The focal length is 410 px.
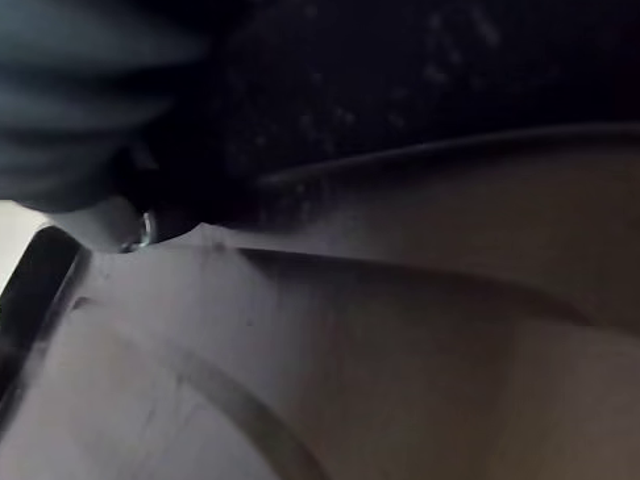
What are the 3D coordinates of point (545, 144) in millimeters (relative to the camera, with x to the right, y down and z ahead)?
(35, -15, 67)

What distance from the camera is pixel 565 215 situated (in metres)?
0.063

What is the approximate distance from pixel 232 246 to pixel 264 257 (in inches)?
0.46

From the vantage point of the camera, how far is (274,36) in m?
0.064

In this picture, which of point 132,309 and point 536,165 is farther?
point 132,309

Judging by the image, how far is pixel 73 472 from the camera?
0.123m

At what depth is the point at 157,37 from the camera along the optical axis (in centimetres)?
6.0

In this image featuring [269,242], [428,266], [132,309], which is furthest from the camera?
[132,309]

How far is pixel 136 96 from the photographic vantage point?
6.8 centimetres

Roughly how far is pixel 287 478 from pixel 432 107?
2.79 inches

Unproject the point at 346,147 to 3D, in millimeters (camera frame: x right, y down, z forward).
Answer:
(5, -18, 80)

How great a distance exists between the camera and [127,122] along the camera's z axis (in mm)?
71

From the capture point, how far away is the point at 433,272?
0.073 meters

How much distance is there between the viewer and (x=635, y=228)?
2.26 inches

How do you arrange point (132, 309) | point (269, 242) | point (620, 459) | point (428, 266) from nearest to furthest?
1. point (620, 459)
2. point (428, 266)
3. point (269, 242)
4. point (132, 309)

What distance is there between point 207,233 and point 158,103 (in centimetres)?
4.5

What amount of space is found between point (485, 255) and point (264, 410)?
54 mm

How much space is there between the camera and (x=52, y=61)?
0.175ft

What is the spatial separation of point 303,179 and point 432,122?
32 millimetres

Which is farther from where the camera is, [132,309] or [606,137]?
[132,309]

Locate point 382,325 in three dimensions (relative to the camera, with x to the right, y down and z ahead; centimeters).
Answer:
(1.1, 1.6, 7.7)

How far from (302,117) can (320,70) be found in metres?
0.011

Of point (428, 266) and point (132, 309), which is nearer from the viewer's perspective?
point (428, 266)
